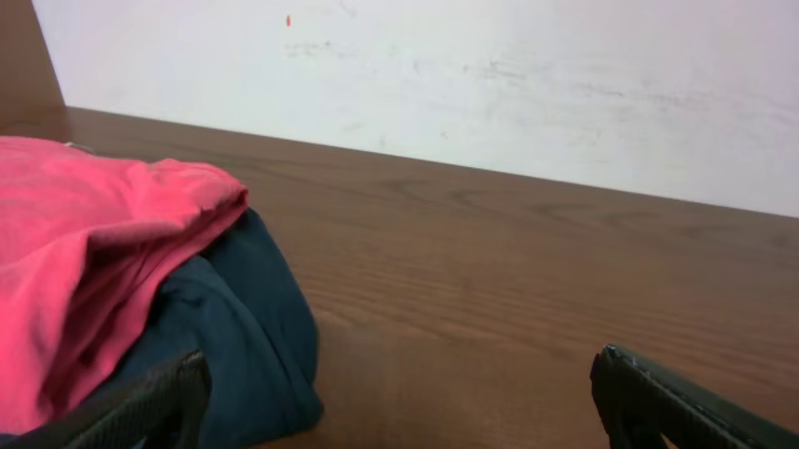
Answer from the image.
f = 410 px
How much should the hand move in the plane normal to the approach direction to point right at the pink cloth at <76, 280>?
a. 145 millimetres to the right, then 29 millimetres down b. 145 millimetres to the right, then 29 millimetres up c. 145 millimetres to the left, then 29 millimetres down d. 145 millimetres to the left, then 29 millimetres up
c
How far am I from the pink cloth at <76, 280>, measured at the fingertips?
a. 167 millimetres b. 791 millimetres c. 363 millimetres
a
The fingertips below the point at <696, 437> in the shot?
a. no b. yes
a
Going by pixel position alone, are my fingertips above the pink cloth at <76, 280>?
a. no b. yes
a
